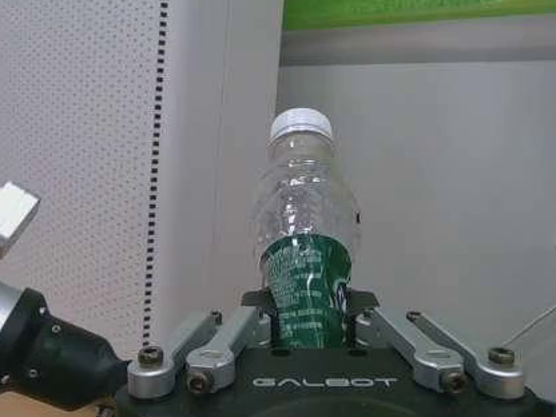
How far does the camera sit from the spot at (226, 63), in cm? Digits only.
87

Given the spot at (150, 158) and the spot at (332, 96), return the one farther from the camera.
spot at (332, 96)

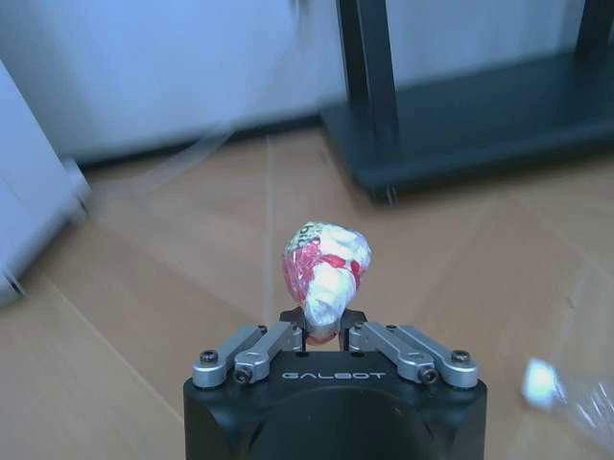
How far does the camera sit from the spot at (410, 292), in cm? Digits only.
48

Given the spot at (511, 100) and the spot at (118, 424), return the one farther from the camera.
spot at (511, 100)

